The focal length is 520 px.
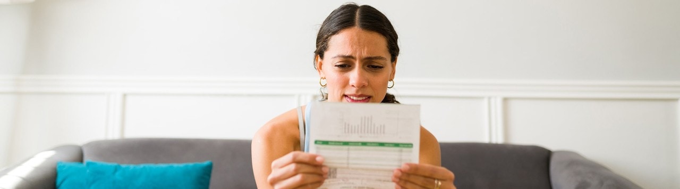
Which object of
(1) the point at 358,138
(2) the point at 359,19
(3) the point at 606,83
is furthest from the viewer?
(3) the point at 606,83

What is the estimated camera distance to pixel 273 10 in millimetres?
2547

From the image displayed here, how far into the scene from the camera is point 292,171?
1.04 metres

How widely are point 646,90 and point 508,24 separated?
69 cm

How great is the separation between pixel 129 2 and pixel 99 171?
3.36 ft

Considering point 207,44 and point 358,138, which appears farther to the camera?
point 207,44

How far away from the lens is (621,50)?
2420 millimetres

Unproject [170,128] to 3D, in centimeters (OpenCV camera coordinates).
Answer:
(-83, 17, 252)

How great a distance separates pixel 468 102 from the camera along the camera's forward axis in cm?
244

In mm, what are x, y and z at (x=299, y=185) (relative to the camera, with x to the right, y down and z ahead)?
(-82, 183, 1041)

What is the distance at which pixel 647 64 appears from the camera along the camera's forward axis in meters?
2.40

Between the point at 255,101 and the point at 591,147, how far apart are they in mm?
1587

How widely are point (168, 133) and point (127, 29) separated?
22.3 inches

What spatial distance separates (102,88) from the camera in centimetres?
254

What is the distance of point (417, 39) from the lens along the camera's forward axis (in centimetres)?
248

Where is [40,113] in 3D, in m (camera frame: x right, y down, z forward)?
(-1.51, 0.09, 2.61)

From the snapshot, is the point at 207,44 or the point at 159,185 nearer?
the point at 159,185

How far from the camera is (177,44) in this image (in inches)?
101

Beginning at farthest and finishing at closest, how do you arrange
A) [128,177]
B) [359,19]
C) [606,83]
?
[606,83] → [128,177] → [359,19]

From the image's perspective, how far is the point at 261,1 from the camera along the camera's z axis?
256 cm

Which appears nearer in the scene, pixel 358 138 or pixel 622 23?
pixel 358 138

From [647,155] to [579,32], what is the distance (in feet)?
2.11

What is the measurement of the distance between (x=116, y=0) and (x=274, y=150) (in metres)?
1.71
